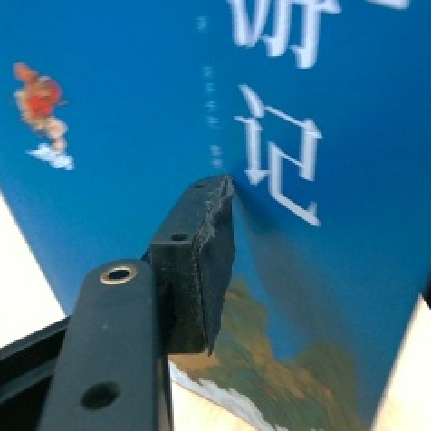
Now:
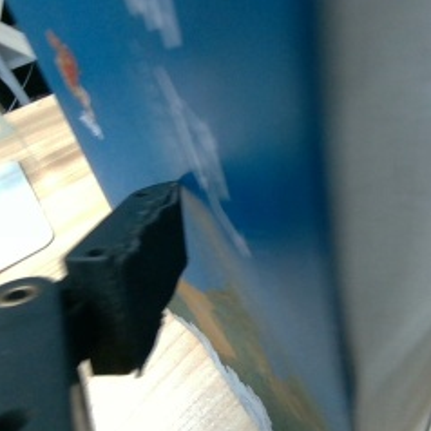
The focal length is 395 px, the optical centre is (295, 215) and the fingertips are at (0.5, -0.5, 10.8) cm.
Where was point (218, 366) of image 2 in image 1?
[186, 386]
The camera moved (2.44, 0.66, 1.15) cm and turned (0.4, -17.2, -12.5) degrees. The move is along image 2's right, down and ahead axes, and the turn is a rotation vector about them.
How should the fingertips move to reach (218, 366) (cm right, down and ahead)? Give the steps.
Match in image 1: (186, 386)
Lens distortion: small
Corrected for the turn = (186, 386) rotated by (-0.4, 17.2, 12.5) degrees = (273, 367)
Shift in x = 273 - 218 = 55 px
Pixels from centre = 273 - 295 = -22 px
Depth = (focal length · move right - pixels from centre · move ahead) / shift = (395 · 2.44 - (-22) · 1.15) / 55 = (963.8 - (-25.3)) / 55 = 989.1 / 55 = 18.0 cm
Right of the camera = (x - centre x) · depth / focal length = (218 - 295) · 18.0 / 395 = -3.5 cm
Down from the camera = (y - centre y) · depth / focal length = (366 - 215) · 18.0 / 395 = 6.9 cm
From the fingertips = (right, down, depth) - fingertips = (-3.5, 6.9, 18.0) - (0.5, -0.5, 10.8) = (-4.0, 7.4, 7.2) cm
Is that point where the fingertips would close? no
